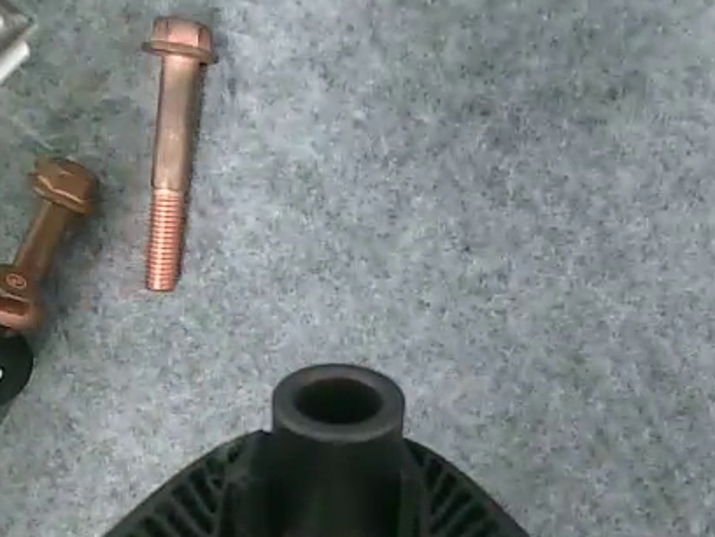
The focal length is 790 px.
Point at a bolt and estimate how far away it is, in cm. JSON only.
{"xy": [179, 41], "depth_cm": 21.5}
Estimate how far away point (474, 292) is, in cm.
22.8
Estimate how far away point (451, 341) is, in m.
0.230
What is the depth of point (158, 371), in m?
0.241
